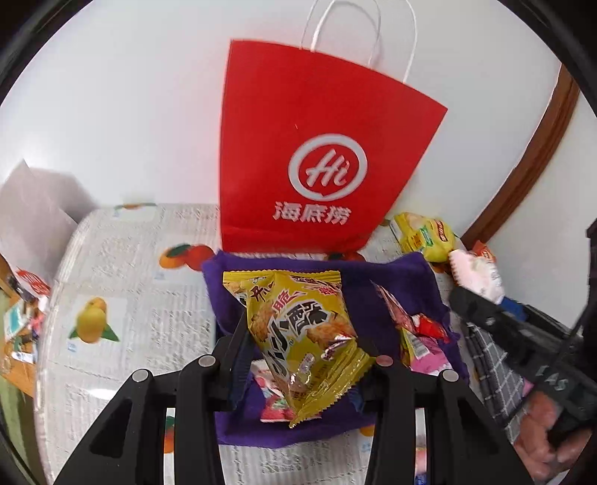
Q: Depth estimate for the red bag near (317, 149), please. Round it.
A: approx. 20 cm
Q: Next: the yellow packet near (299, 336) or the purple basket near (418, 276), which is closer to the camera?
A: the yellow packet
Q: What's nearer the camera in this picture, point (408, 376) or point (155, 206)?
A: point (408, 376)
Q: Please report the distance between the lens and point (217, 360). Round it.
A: approx. 7 cm
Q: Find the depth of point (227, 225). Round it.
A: approx. 28 cm
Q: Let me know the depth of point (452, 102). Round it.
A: approx. 25 cm
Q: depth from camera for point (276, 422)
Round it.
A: approx. 18 cm
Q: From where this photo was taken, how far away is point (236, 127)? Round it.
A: approx. 17 cm
